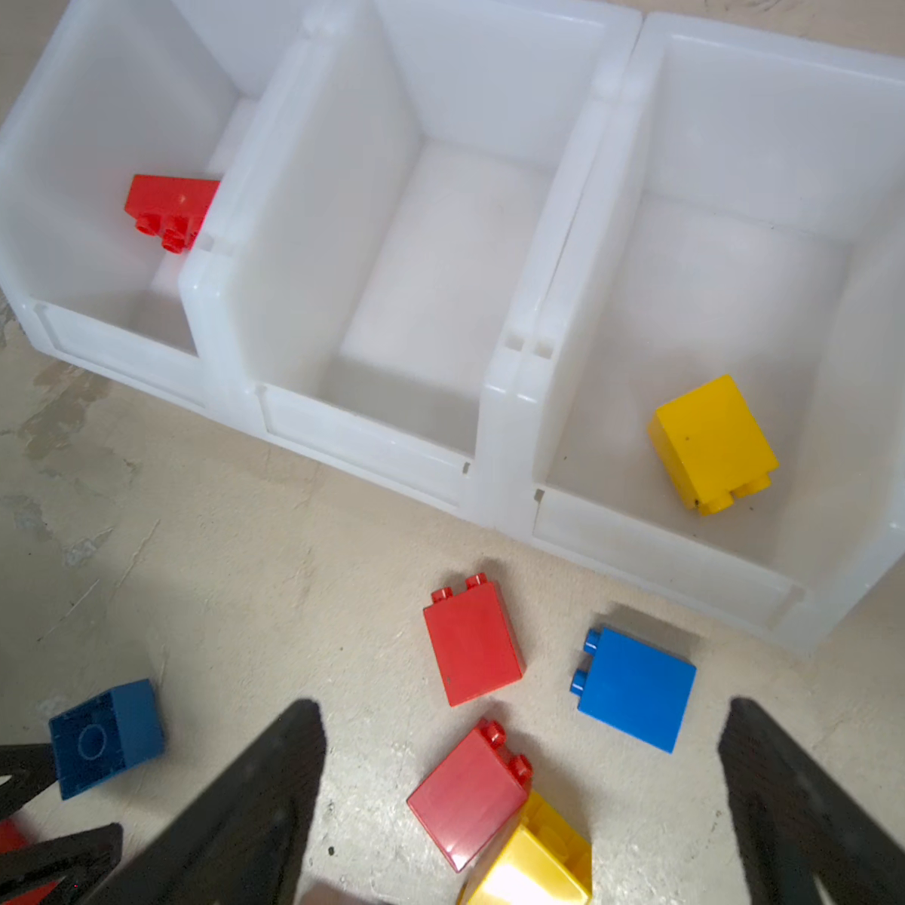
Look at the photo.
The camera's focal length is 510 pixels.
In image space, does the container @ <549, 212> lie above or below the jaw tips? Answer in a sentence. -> In the photo, the container @ <549, 212> is above the jaw tips.
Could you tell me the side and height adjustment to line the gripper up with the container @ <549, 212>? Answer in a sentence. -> The horizontal and vertical correction to target the container @ <549, 212> is 11mm to the right and 76mm up.
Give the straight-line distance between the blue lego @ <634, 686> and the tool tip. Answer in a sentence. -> Right now, the blue lego @ <634, 686> is 120mm from the gripper tips.
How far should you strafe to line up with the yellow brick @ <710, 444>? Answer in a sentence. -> Compared with the fingertips, the yellow brick @ <710, 444> sits off to the side by 73mm to the right.
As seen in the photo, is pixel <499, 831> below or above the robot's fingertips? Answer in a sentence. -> In the photo, pixel <499, 831> is below the robot's fingertips.
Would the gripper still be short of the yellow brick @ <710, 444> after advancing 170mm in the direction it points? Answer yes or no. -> no
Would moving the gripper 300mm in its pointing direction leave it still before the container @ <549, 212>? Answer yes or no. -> no
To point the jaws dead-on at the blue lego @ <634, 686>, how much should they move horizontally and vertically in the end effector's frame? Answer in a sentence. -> To center the blue lego @ <634, 686> on the tool axis, the gripper moves 45mm to the right and 80mm down.
